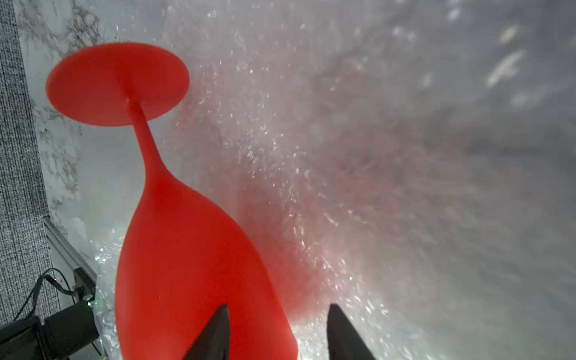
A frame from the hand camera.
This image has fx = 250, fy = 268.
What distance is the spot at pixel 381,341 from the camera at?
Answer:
Around 5 inches.
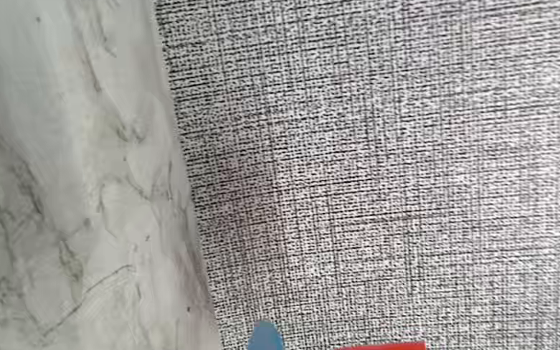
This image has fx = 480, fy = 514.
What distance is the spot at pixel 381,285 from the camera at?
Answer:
Around 18 inches.
